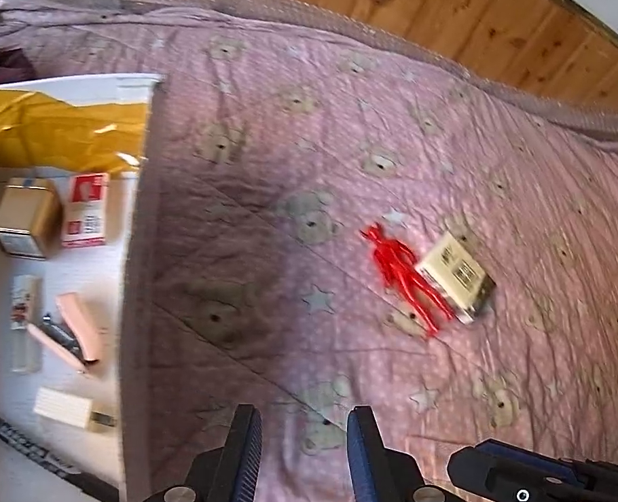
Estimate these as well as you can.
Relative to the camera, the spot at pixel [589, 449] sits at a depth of 13.7 inches.
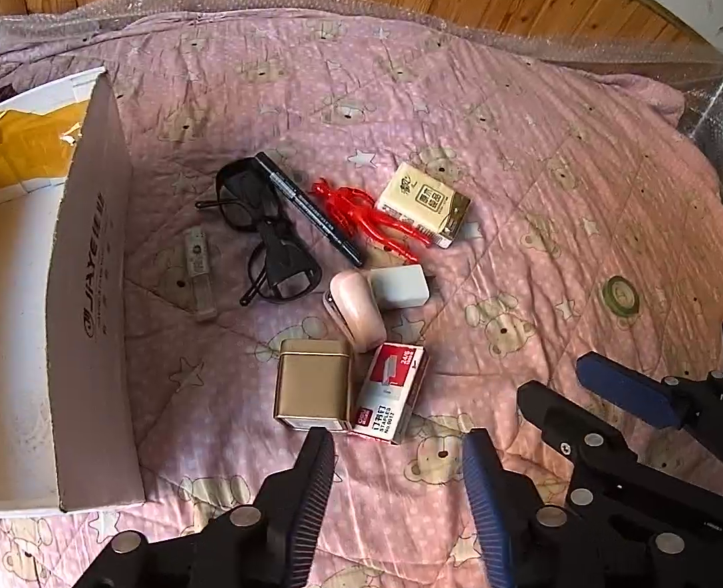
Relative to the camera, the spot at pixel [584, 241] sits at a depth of 16.5 inches.
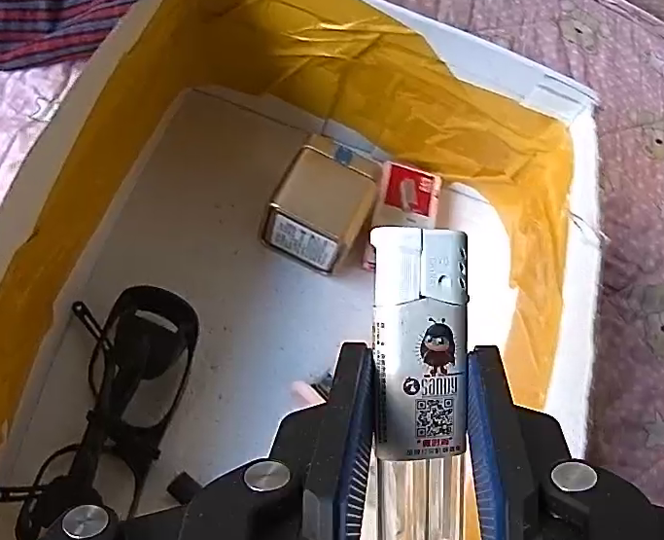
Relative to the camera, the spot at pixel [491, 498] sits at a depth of 3.1 inches.
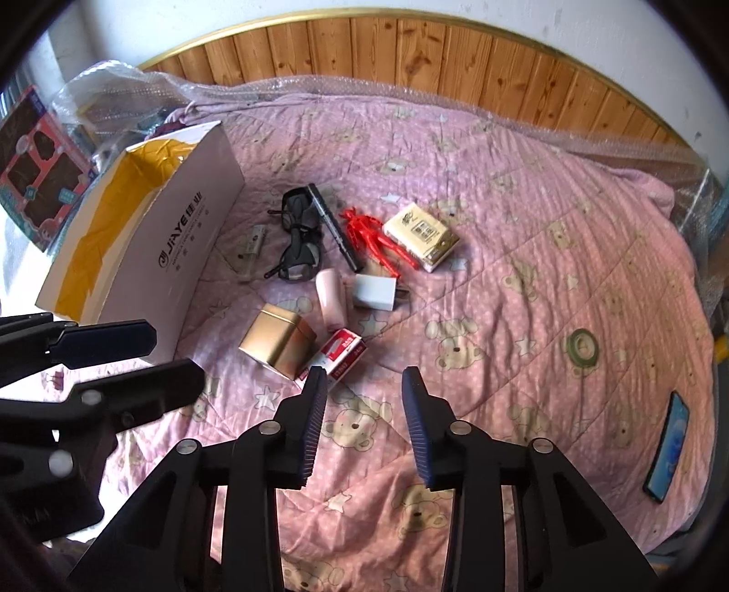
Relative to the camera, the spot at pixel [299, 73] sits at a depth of 18.2 inches.
